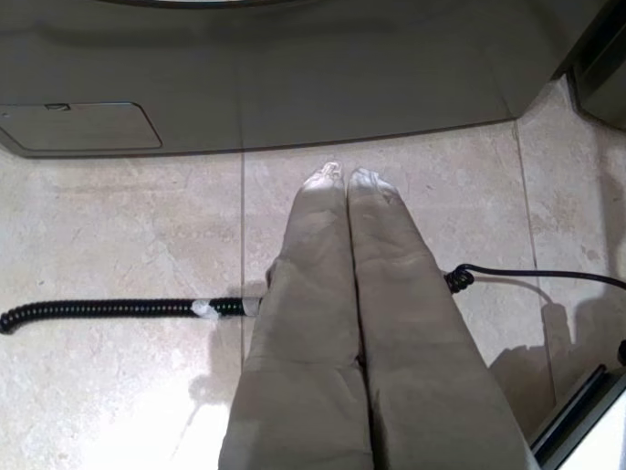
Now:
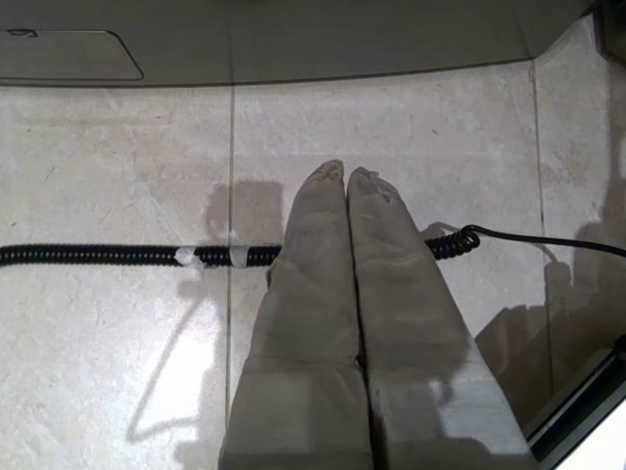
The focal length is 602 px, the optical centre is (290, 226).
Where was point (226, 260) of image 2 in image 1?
[239, 310]
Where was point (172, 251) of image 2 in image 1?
[188, 303]
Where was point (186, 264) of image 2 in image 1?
[202, 314]
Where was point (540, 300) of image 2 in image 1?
[539, 341]
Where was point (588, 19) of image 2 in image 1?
[561, 81]
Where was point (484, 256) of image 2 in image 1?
[482, 300]
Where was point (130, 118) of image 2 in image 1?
[150, 183]
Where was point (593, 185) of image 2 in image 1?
[581, 231]
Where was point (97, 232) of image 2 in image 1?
[118, 288]
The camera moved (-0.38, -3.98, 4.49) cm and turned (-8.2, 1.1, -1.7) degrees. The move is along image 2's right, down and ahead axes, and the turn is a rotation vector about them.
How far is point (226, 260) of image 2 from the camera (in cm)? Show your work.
Match in image 1: (239, 310)
Lens distortion: small
With the camera's turn undone = (239, 310) rotated by (8.2, -1.1, 1.7) degrees = (227, 222)
Disparity in y = 222 − 260 = -38 px
Pixels from centre = 222 − 226 = -4 px
Depth = (focal length × move down − pixels from centre × move ahead) / disparity = (602 × (-3.98) − (-4) × 4.49) / (-38) = (-2395.96 − (-17.96)) / (-38) = -2378 / (-38) = 62.6 cm
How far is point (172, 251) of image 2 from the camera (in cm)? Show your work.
Match in image 1: (188, 303)
Lens distortion: small
With the camera's turn undone = (188, 303) rotated by (8.2, -1.1, 1.7) degrees = (176, 213)
Disparity in y = 213 − 251 = -38 px
Pixels from centre = 213 − 226 = -13 px
Depth = (focal length × move down − pixels from centre × move ahead) / disparity = (602 × (-3.98) − (-13) × 4.49) / (-38) = (-2395.96 − (-58.37)) / (-38) = -2337.59 / (-38) = 61.5 cm
